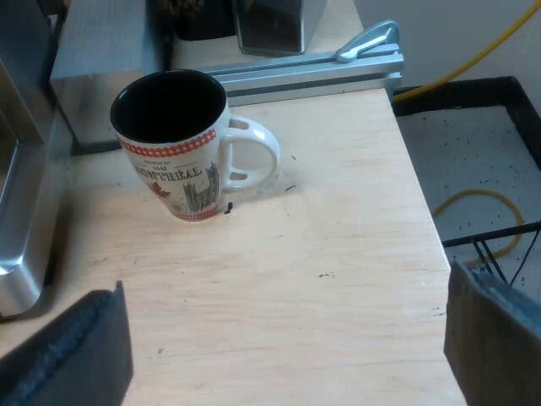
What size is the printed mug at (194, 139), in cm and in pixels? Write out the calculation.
Actual span ~ 10.6 cm
Edges: (149, 74), (230, 190)
Span in the image = sqrt((230 - 149)**2 + (190 - 74)**2) = 141 px
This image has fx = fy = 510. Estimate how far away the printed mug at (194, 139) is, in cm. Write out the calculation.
Depth = focal length * actual span / span in the image = 510 * 10.6 / 141 = 38.3 cm
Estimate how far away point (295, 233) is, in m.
0.414
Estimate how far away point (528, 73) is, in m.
1.474
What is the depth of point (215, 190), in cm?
40.3
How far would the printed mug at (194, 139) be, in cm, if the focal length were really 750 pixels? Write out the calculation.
Depth = focal length * actual span / span in the image = 750 * 10.6 / 141 = 56.4 cm
